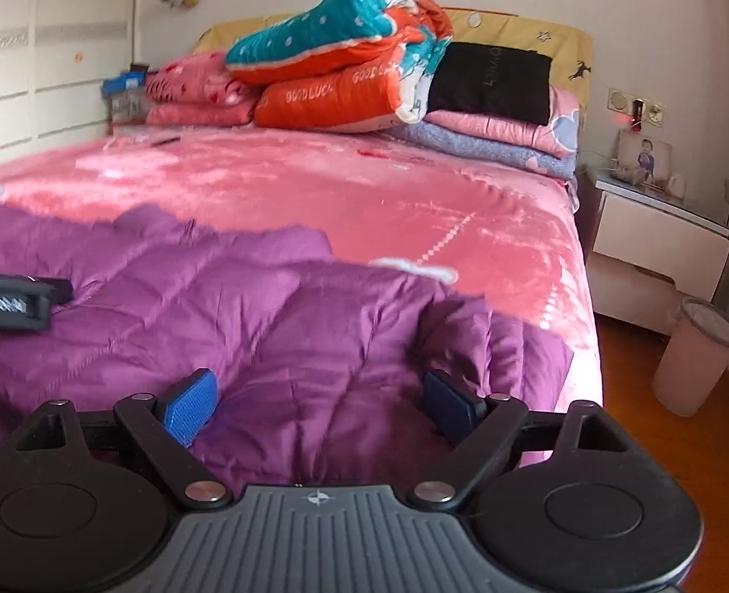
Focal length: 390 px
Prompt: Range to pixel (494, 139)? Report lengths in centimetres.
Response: 98.9 centimetres

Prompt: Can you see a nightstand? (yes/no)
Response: yes

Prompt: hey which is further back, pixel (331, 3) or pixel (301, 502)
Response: pixel (331, 3)

